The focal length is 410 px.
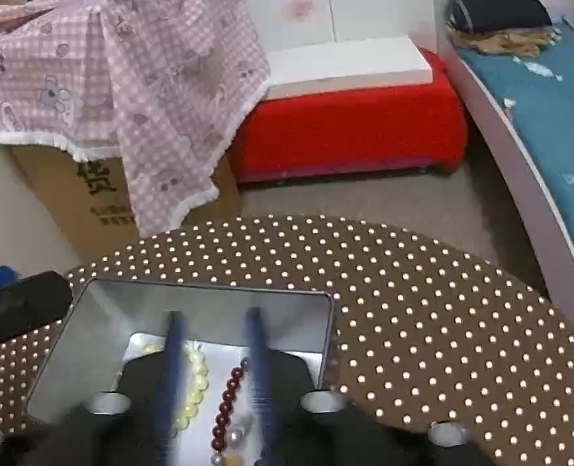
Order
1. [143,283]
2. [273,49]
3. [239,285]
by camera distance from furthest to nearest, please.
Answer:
[273,49] → [239,285] → [143,283]

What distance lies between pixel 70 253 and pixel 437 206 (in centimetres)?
117.4

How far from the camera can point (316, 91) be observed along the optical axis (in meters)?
1.190

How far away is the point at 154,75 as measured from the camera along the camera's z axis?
762mm

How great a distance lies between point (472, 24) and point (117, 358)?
4.046 ft

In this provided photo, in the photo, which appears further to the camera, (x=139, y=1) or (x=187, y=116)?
(x=187, y=116)

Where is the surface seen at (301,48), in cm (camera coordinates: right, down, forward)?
(7.2, -65.4, 136.6)

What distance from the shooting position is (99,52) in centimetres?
65.0

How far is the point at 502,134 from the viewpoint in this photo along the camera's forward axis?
0.915 m

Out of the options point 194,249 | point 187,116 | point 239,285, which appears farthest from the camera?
point 187,116

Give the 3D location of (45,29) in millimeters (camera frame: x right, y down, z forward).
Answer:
(-457, -407, 630)

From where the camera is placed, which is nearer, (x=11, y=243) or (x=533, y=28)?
(x=11, y=243)

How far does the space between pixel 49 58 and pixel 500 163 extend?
3.537 feet

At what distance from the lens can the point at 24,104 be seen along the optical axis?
0.740 metres

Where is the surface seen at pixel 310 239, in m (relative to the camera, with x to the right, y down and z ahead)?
(0.017, 0.005, 0.308)

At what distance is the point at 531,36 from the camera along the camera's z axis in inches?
39.61

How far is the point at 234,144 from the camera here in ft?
4.201

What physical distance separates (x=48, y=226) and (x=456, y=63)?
53.65 inches

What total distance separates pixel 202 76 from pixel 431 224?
80.1 cm

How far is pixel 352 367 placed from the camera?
9.21 inches

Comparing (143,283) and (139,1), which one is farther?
(139,1)

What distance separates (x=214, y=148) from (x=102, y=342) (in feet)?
2.699

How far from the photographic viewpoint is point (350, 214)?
131.3 cm
